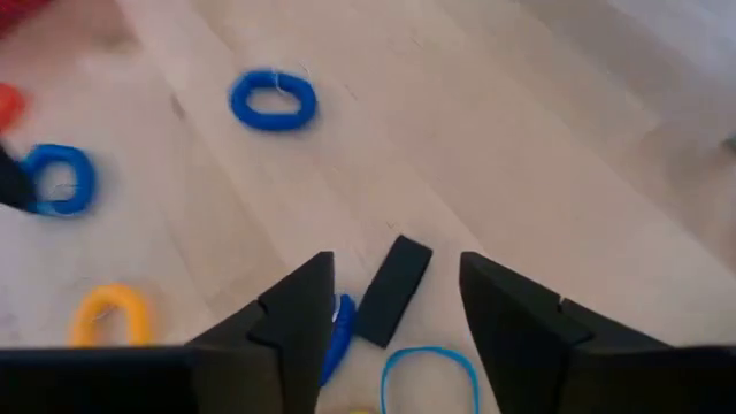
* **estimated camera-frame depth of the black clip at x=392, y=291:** 18.6 cm
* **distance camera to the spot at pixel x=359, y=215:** 21.8 cm
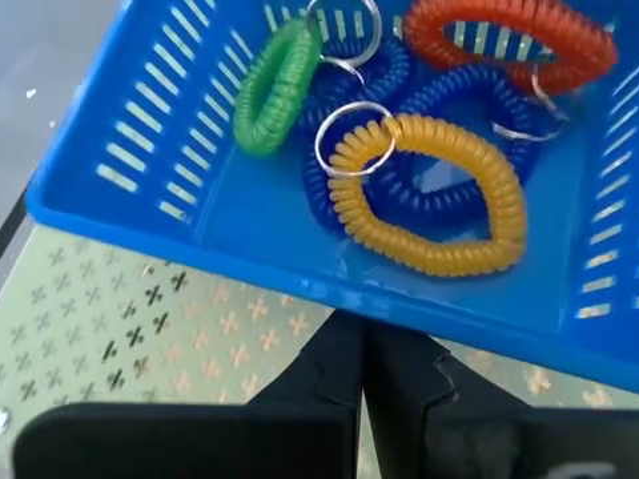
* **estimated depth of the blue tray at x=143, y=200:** 13.2 cm
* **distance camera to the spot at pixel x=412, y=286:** 13.2 cm
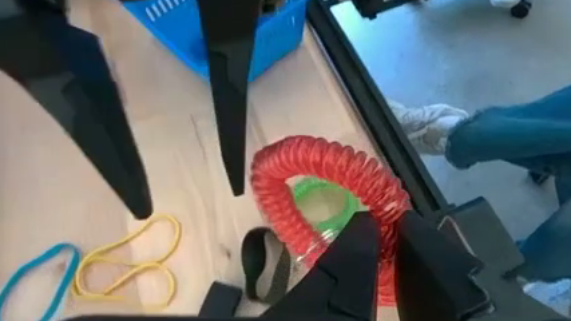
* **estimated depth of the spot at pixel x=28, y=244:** 34.6 cm
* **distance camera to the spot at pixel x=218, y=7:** 13.6 cm
